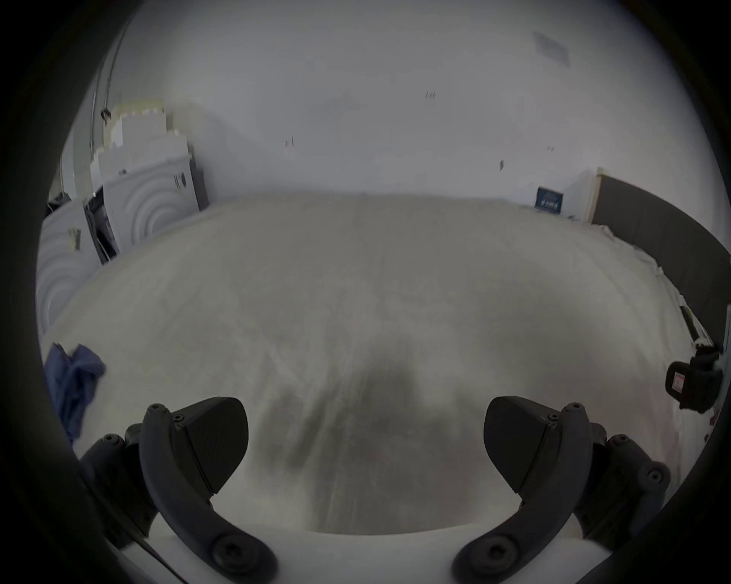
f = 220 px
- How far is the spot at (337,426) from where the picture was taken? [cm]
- 12.1 cm
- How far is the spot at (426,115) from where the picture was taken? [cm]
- 67.4 cm
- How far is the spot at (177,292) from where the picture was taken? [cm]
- 24.2 cm
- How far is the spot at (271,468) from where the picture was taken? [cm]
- 9.4 cm
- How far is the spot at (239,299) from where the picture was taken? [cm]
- 22.8 cm
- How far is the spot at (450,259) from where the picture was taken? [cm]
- 30.1 cm
